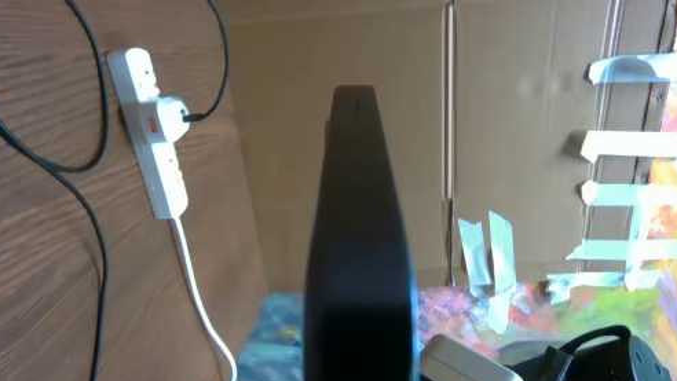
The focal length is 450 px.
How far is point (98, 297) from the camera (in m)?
0.463
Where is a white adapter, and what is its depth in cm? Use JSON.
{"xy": [156, 114], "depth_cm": 51.1}
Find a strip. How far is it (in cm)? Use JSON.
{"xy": [624, 143], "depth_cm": 91.9}
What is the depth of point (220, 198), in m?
0.811
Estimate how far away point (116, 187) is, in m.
0.504
